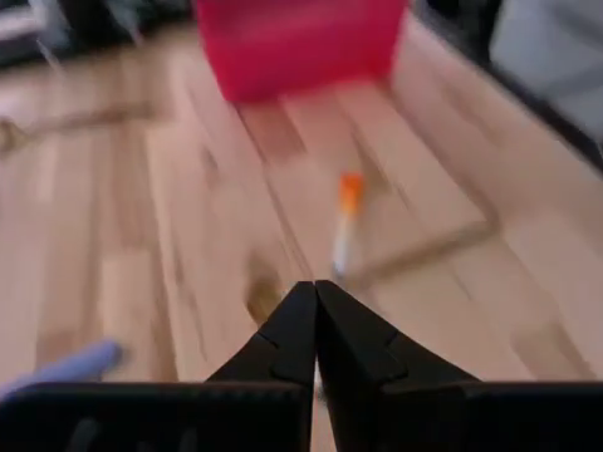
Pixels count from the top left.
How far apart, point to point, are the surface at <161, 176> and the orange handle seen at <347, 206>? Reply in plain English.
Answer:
roughly 0.160 m
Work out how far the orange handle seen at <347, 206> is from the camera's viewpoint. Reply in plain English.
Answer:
Approximately 0.298 m.
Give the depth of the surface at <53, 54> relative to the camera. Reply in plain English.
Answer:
The surface at <53, 54> sits about 0.480 m away.
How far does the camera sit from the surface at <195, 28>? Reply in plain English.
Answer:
Its depth is about 0.507 m.
